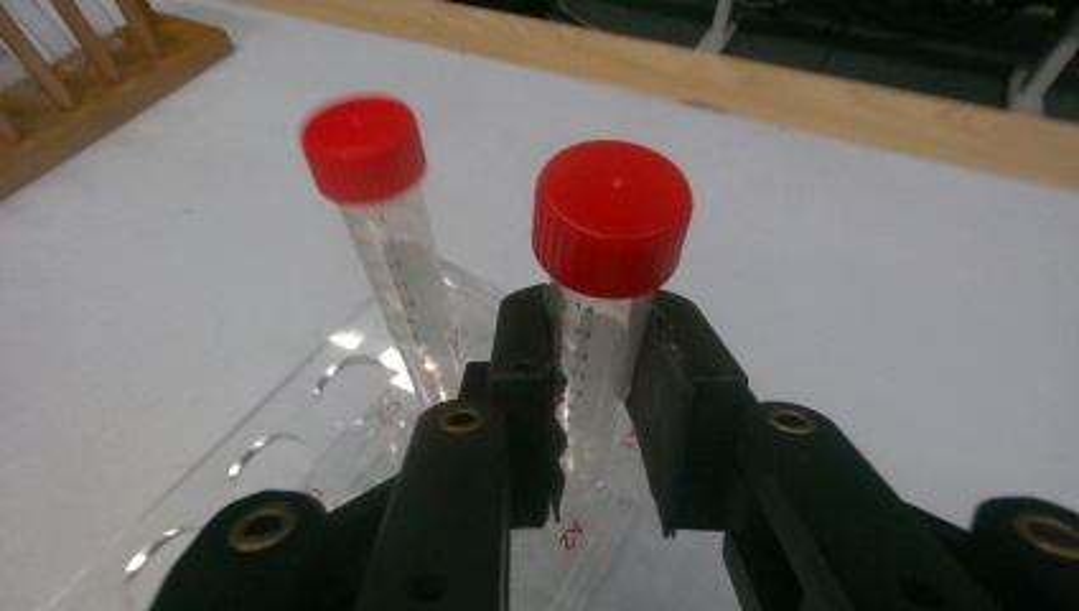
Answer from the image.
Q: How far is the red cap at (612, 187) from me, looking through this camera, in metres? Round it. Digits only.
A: 0.06
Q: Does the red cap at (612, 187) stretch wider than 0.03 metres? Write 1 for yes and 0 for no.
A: 0
